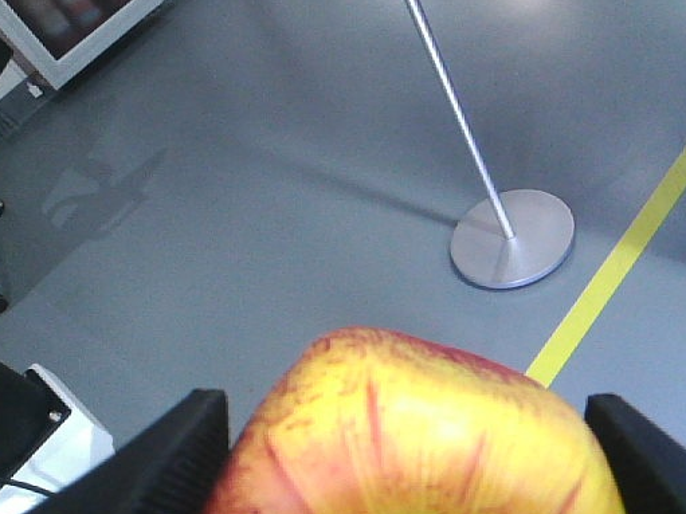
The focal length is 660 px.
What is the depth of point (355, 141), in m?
2.011
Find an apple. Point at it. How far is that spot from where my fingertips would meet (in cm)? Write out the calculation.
Where the fingertips would meet: pixel (410, 438), depth ~ 12.0 cm
Apple: pixel (406, 477), depth ~ 8.7 cm
Forward = object depth - fingertip depth = 8.7 - 12.0 = -3.3 cm
Right of the fingertips ~ -0.1 cm
Down from the fingertips ~ -0.3 cm
Straight-line distance = sqrt(forward**2 + right**2 + down**2) = sqrt((-3.3)**2 + (-0.1)**2 + (-0.3)**2) = 3.3 cm
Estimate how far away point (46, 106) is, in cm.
303.5
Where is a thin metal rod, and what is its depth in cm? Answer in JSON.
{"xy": [418, 7], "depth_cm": 110.9}
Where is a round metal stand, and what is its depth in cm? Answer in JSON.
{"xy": [496, 254], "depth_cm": 147.3}
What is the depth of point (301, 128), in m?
2.169
